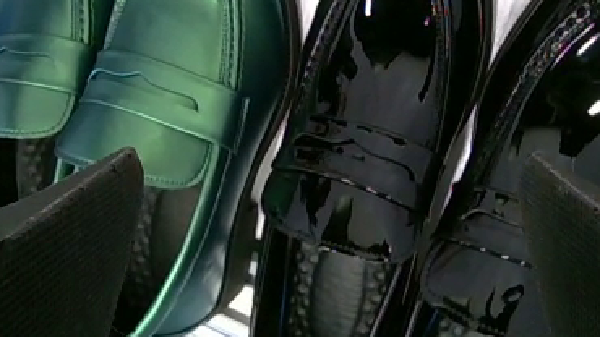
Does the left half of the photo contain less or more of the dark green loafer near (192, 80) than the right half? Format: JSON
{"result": "more"}
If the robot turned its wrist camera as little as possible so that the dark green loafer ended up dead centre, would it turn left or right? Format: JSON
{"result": "left"}
